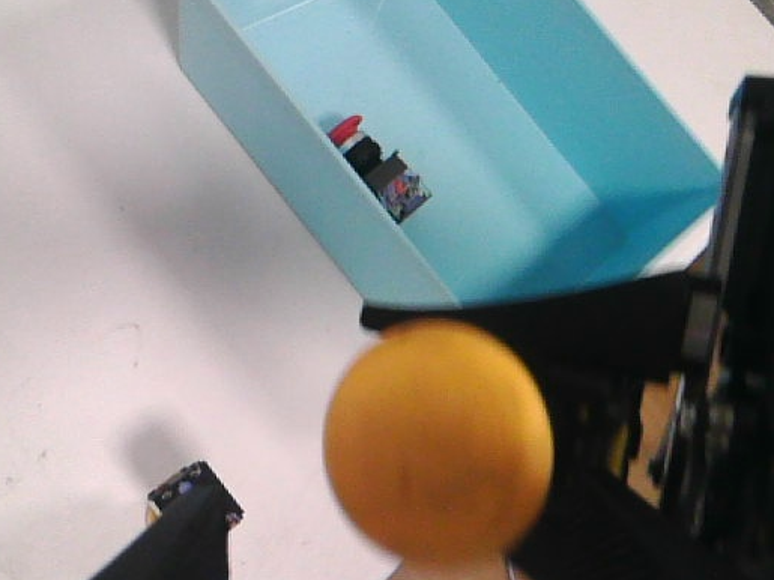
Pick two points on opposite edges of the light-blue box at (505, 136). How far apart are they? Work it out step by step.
Actual size ≈ 30.2 cm
Edges: (236, 136), (692, 136)
Apparent size = 692 - 236 = 456 px
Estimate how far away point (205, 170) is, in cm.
47.4
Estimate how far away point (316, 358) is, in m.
0.467
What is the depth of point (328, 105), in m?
0.518
